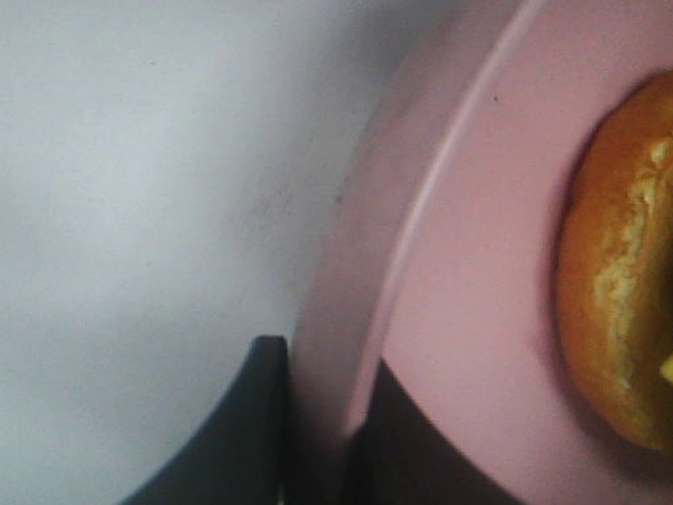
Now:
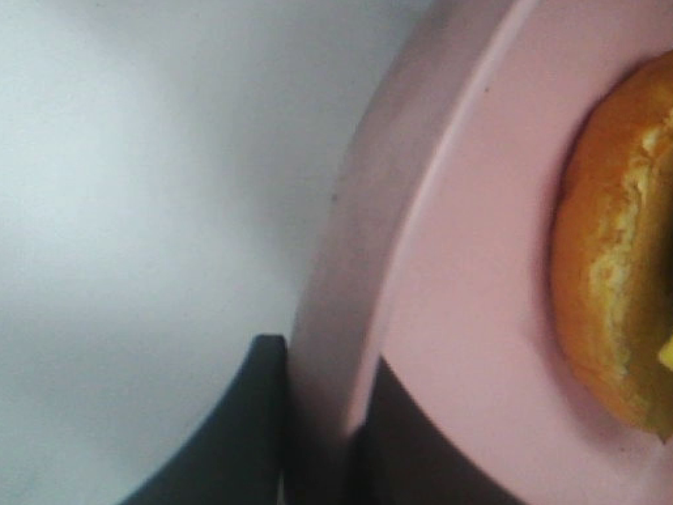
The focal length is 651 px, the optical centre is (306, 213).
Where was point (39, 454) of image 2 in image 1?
out of view
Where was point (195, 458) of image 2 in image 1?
on the gripper
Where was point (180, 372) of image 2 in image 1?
out of view
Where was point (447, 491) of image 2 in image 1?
on the gripper
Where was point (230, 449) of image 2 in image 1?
on the gripper
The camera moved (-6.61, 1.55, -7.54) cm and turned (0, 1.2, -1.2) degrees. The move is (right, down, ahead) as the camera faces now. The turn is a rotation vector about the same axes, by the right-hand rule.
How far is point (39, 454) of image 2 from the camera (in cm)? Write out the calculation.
Match in image 1: out of view, so can't triangulate
Depth ≈ 22.7 cm
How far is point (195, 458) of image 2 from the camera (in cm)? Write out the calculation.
Match in image 1: it moves with the camera, so can't triangulate
Depth ≈ 7.7 cm
